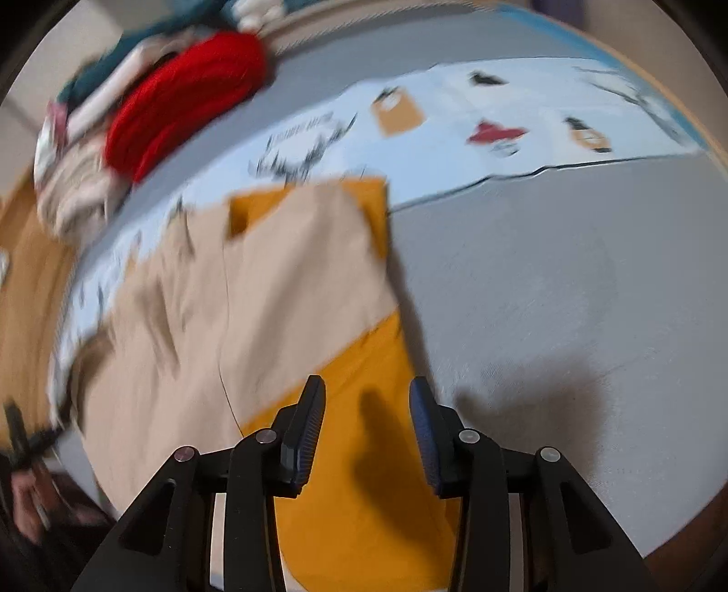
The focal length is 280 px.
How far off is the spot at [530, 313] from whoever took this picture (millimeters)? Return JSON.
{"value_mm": 187}
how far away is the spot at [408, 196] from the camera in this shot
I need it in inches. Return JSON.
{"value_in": 10.3}
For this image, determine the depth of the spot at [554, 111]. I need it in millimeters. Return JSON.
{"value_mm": 243}
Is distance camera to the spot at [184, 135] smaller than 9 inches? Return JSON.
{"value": false}
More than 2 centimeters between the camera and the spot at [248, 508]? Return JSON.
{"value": true}
